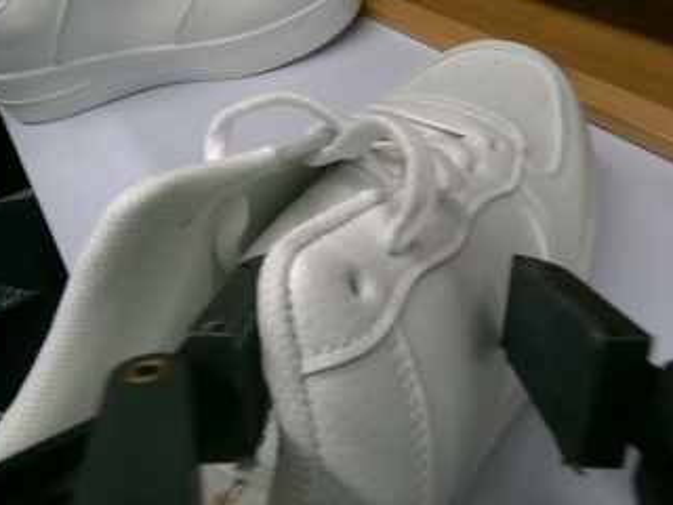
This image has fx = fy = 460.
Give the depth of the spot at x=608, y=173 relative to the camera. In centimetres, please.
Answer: 20.5 cm
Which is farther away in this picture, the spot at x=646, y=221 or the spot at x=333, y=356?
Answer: the spot at x=646, y=221
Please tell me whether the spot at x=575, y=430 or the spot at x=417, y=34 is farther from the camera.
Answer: the spot at x=417, y=34
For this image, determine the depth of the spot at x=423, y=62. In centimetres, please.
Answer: 29.0 cm
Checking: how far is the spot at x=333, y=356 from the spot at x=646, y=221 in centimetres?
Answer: 17.4 cm
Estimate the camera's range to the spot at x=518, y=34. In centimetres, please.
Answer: 27.7 cm
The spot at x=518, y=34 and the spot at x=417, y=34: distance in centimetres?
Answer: 6.4 cm
